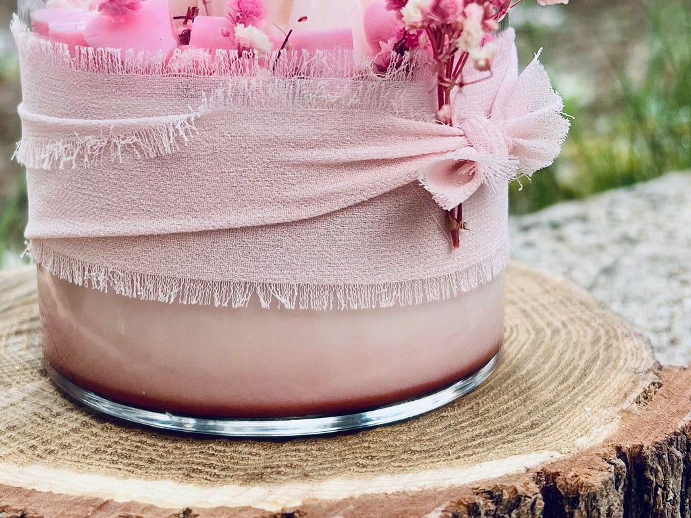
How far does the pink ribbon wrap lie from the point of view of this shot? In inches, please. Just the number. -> 12.6
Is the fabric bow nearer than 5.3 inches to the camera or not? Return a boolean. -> false
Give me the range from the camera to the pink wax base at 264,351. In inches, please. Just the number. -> 12.7
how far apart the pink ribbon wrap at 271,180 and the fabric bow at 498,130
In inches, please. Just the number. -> 1.9
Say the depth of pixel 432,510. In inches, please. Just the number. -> 11.6
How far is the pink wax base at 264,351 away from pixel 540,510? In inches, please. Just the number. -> 2.3
